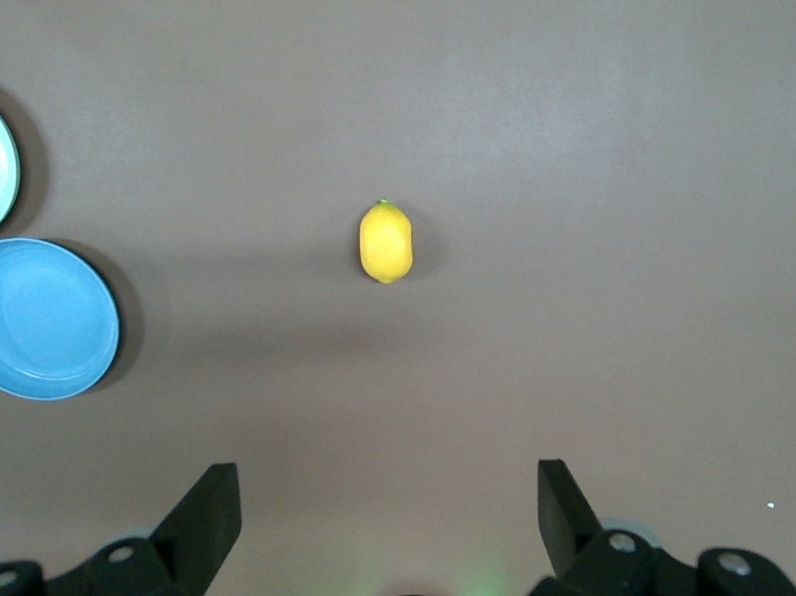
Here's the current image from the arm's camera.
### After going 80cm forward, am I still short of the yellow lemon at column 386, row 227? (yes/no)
No

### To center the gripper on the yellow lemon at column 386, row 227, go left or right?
The yellow lemon at column 386, row 227? left.

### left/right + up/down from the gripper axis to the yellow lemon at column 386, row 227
Go 2.4cm to the left and 7.4cm up.

